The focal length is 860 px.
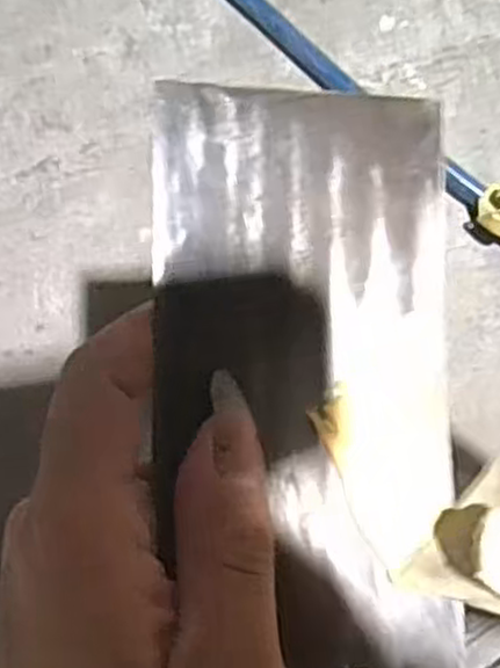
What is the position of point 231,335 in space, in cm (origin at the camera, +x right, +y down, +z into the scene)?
(-0.5, 0.0, 20.7)

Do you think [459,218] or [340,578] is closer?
[340,578]

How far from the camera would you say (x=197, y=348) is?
204 mm

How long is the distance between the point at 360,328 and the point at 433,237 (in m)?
0.032

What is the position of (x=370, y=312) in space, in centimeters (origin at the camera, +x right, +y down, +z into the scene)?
(3.0, -0.5, 21.6)

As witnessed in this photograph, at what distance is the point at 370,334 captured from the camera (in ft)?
0.705

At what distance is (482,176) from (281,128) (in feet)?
0.983

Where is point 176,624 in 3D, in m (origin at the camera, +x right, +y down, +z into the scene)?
(-0.015, 0.060, 0.179)

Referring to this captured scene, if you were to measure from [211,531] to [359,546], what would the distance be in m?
0.041

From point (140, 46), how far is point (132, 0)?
0.093 feet

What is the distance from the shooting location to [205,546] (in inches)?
7.35

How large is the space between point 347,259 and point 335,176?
21 mm

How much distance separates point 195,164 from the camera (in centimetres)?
20.4

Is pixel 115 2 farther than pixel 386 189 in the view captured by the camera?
Yes

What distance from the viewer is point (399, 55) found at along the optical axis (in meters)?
0.486

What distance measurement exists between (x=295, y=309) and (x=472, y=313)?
293 mm

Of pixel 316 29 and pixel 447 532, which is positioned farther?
pixel 316 29

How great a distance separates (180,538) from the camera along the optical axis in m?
0.191

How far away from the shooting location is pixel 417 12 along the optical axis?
0.486m

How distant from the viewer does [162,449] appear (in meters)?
0.200

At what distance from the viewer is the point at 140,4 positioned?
1.619ft
